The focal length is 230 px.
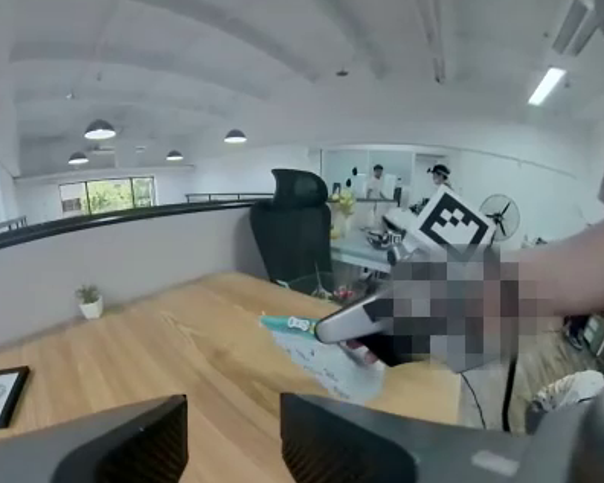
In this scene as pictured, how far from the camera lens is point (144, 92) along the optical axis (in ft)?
12.836

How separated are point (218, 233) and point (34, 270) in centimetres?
62.4

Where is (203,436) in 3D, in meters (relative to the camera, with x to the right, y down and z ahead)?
(-0.117, 0.260, 0.216)

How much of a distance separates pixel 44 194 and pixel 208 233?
6.362 meters

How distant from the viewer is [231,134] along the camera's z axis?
504.8cm

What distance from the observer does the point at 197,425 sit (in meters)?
0.230

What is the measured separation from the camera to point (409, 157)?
4.944 m

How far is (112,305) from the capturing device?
0.493m

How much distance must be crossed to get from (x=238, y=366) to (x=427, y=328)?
326mm

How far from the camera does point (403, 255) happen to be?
0.241 metres

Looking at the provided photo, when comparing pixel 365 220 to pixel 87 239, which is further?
pixel 365 220

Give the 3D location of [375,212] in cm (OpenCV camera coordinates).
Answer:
(89.4, -35.7, 288.3)

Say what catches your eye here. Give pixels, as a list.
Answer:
- pouch (325, 360)

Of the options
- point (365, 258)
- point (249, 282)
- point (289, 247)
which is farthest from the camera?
point (365, 258)

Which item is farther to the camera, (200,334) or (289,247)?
(289,247)

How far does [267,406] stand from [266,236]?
702mm

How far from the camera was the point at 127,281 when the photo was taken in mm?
537

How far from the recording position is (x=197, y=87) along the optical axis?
14.668 feet
